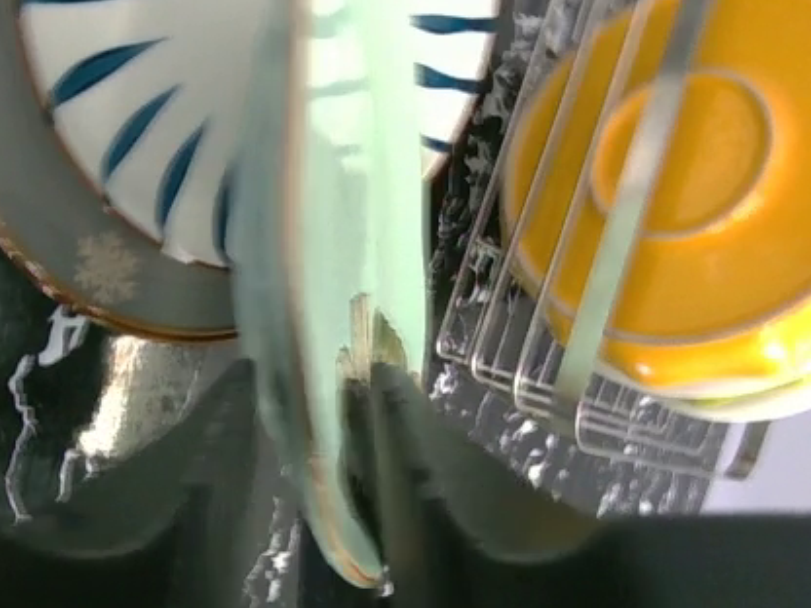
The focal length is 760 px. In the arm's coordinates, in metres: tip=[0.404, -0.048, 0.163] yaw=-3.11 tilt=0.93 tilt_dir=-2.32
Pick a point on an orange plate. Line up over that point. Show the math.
Orange plate: pixel (716, 172)
Spot straight below the gripper: (317, 373)
Offset right in the image ≈ 0.238 m
Offset up in the image ≈ 0.020 m
Image right, in the arm's axes = (cos(yaw), sin(yaw)) = (cos(-3.11), sin(-3.11)) = (-1.000, -0.032)
Image up, in the arm's axes = (-sin(yaw), cos(yaw)) = (0.032, -1.000)
Move = offset right * image right + offset up * image up = 0.238 * (-1.000, -0.032) + 0.020 * (0.032, -1.000) = (-0.237, -0.028) m
New position = tip + move = (0.404, -0.048) + (-0.237, -0.028) = (0.167, -0.076) m
Distance to move = sqrt((-0.237)^2 + (-0.028)^2) = 0.239 m
Lined up before moving (within 0.02 m)? 0.239 >= 0.02, so no
